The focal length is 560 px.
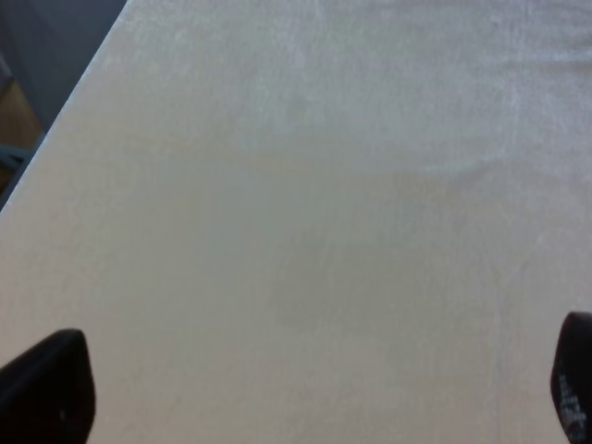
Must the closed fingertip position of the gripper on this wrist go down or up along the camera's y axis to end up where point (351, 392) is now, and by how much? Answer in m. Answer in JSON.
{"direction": "down", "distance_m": 0.067}

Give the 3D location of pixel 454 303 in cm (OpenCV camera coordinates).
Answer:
(10.0, 5.1, 36.6)

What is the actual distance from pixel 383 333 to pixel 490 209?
0.13m

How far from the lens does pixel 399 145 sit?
0.44 meters

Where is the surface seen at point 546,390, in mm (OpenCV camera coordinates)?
(41, 28, 96)

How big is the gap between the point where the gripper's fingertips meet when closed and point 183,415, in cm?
21.5

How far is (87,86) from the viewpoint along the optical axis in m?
0.46

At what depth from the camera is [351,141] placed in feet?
1.46

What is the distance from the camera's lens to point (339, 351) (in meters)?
0.34

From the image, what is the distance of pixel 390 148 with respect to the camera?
44.3cm

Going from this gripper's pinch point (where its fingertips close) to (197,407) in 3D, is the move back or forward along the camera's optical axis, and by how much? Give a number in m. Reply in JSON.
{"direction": "forward", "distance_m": 0.192}

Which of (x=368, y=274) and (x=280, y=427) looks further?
(x=368, y=274)

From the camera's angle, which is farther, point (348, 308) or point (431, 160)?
point (431, 160)

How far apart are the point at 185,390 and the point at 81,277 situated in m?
0.10

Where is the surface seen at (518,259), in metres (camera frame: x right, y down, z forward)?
(0.150, 0.023, 0.390)

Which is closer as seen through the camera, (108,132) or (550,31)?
(108,132)

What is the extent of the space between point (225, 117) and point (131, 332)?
19.1 centimetres

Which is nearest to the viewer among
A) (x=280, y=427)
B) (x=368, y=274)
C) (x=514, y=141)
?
(x=280, y=427)

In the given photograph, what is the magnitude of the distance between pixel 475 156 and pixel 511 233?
73mm

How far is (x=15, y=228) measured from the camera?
381 mm

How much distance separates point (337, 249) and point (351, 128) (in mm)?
117

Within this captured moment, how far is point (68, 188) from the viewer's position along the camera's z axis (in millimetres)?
401

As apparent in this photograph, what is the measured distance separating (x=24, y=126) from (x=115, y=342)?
3.753 ft

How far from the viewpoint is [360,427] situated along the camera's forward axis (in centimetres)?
31.4

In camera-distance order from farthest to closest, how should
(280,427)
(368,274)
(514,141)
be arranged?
(514,141) → (368,274) → (280,427)

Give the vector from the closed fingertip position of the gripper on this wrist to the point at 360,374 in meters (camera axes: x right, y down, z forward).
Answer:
(0.032, 0.058, 0.209)

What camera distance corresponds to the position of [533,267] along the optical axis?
38.6 centimetres
